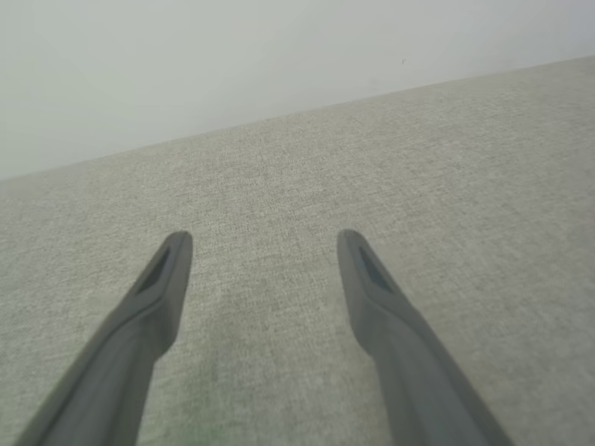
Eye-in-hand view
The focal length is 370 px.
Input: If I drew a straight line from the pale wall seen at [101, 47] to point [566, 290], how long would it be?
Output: roughly 39.2 cm
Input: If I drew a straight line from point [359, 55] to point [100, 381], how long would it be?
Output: roughly 38.6 cm
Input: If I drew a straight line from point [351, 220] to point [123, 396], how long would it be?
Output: roughly 11.8 cm
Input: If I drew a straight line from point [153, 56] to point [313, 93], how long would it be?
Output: roughly 16.6 cm
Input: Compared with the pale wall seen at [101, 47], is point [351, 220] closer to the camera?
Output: yes
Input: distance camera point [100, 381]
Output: roughly 6.7 cm
